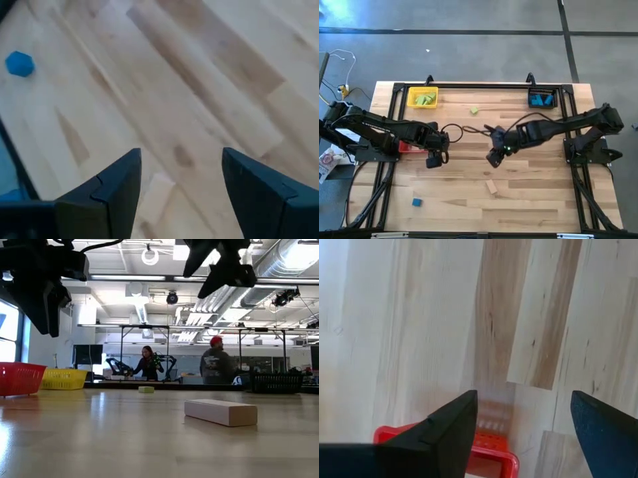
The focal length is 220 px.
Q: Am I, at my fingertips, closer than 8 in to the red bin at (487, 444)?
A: Yep
